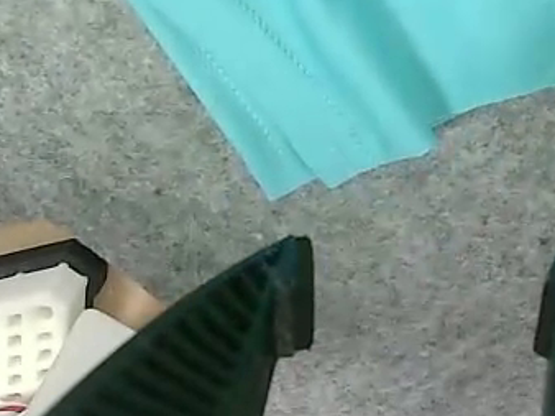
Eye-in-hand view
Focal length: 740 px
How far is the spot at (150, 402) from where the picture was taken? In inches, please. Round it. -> 4 in
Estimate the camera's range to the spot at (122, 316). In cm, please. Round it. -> 27 cm
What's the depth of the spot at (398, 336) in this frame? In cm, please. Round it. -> 25 cm
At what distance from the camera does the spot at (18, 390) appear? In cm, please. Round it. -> 26 cm
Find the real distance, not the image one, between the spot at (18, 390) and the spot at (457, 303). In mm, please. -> 147 mm
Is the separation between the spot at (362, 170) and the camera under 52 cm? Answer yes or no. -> Yes
